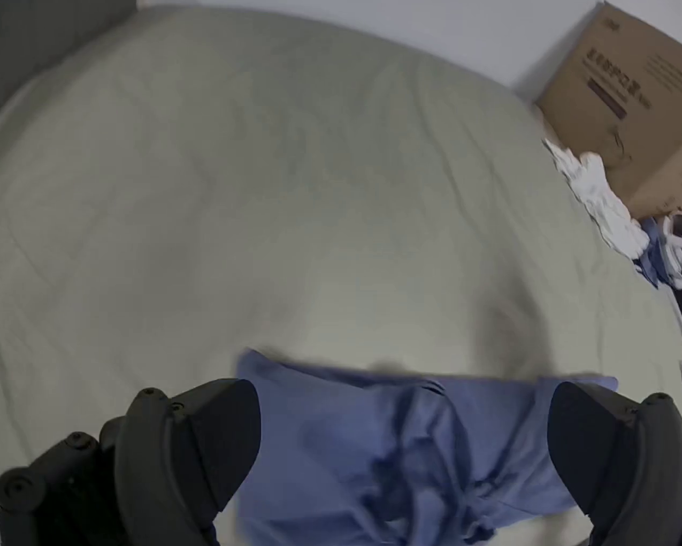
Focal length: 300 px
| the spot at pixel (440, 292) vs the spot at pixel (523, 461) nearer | The spot at pixel (523, 461). |
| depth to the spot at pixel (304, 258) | 31.3 cm. |
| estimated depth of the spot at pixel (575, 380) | 29.5 cm. |
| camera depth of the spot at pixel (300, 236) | 32.6 cm. |
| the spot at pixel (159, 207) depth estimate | 30.5 cm. |
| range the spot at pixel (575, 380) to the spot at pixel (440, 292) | 22.2 cm. |
